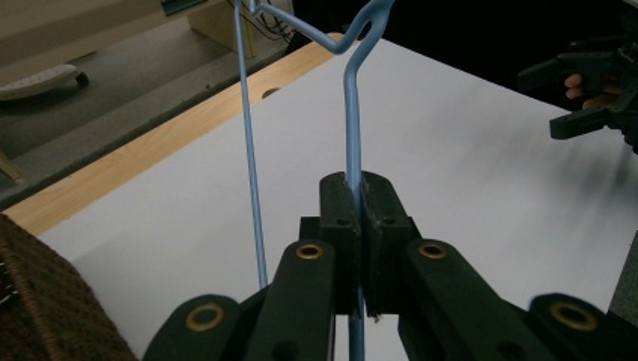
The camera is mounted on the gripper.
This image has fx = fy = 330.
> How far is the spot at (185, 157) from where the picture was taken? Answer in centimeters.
around 44.7 cm
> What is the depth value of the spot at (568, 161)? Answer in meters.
around 0.428 m
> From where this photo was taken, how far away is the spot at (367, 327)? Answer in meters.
around 0.303 m
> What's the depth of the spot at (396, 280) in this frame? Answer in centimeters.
around 8.1 cm
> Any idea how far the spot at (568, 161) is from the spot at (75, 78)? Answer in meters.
around 1.968 m
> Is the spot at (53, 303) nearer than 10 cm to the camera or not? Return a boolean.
false
